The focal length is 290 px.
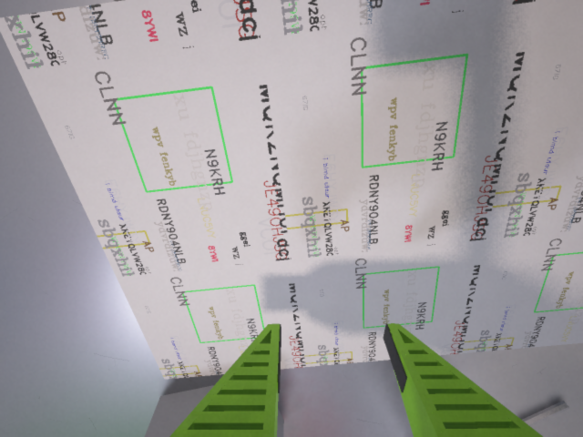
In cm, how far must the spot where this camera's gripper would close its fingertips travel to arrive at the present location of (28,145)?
16.0

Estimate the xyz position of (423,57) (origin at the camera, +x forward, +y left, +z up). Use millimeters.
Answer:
(118, -53, 65)

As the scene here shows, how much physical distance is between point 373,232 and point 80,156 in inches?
5.70

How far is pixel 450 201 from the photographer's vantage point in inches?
5.76

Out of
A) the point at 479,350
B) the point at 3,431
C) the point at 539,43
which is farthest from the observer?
the point at 3,431

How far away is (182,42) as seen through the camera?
0.115 metres

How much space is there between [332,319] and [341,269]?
3.7cm

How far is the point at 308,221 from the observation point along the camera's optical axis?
15.1cm

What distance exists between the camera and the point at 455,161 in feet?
0.451

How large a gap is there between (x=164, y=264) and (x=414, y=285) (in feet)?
0.463

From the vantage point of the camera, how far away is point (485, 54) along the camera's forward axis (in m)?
0.118

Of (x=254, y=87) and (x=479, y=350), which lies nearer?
(x=254, y=87)

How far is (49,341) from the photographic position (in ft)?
0.613

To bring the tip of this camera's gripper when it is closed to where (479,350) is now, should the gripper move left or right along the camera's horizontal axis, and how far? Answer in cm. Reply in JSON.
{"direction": "right", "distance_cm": 10.6}

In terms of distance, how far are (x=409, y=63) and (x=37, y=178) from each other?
0.174 m

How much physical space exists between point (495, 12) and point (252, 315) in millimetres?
183

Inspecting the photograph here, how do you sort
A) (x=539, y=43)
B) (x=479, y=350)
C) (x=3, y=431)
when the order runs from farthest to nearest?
(x=3, y=431), (x=479, y=350), (x=539, y=43)

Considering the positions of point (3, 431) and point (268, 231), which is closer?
point (268, 231)

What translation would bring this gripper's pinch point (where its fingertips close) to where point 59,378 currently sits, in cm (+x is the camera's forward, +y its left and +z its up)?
(7.2, 17.8, -6.0)

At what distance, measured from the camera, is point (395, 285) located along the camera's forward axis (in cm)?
17.0

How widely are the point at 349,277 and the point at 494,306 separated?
92 mm

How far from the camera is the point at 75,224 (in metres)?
0.150

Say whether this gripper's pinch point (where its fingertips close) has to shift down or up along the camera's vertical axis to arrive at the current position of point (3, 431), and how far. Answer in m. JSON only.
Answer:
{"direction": "down", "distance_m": 0.116}

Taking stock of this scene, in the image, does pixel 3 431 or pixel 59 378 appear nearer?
pixel 59 378

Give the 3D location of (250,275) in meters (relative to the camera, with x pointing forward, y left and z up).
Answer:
(0.165, 0.023, -0.032)

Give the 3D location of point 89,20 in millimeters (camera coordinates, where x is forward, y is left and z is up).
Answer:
(111, 76, 75)

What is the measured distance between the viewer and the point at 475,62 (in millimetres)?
119
